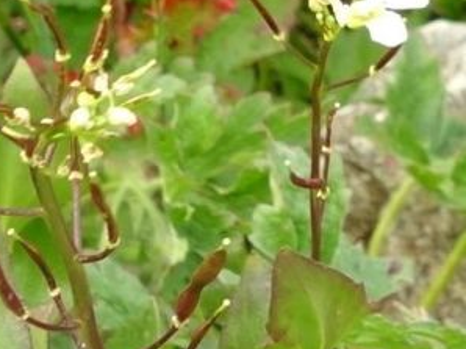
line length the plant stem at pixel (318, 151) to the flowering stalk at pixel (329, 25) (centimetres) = 1.9
